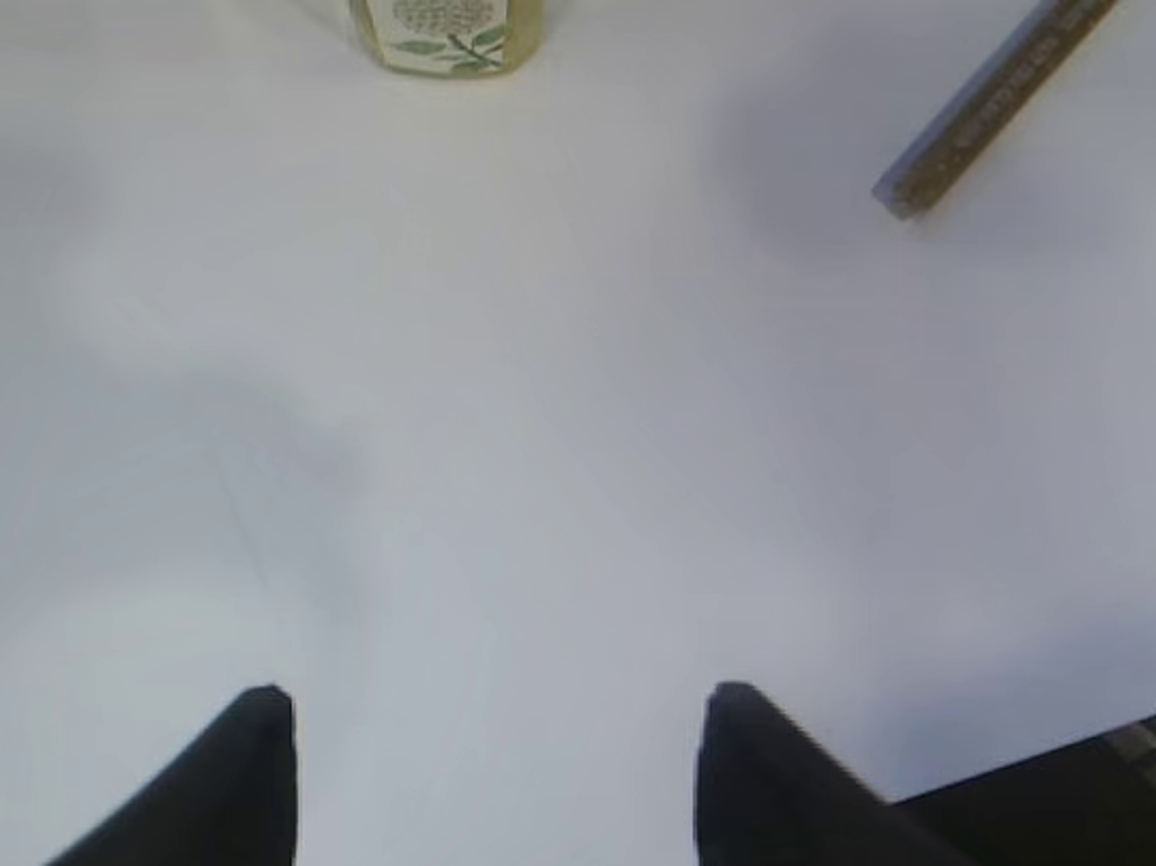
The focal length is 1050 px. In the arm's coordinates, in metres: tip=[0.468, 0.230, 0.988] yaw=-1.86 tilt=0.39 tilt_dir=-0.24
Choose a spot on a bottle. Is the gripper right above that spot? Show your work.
Bottle: at (419, 37)
Going straight down, the gripper lands at: (502, 596)
Gap right in the image ≈ -0.024 m
Gap up in the image ≈ 0.163 m
Image right, in the arm's axes = (cos(yaw), sin(yaw)) = (cos(-1.86), sin(-1.86)) = (-0.285, -0.958)
Image up, in the arm's axes = (-sin(yaw), cos(yaw)) = (0.958, -0.285)
Move = gap right × image right + gap up × image up = -0.024 × (-0.285, -0.958) + 0.163 × (0.958, -0.285) = (0.163, -0.023) m
Target = tip + move = (0.468, 0.230) + (0.163, -0.023) = (0.631, 0.207) m
Distance to move = √(0.163² + (-0.023)²) = 0.165 m
Lined up (within 0.02 m)? 0.165 ≥ 0.02, so no
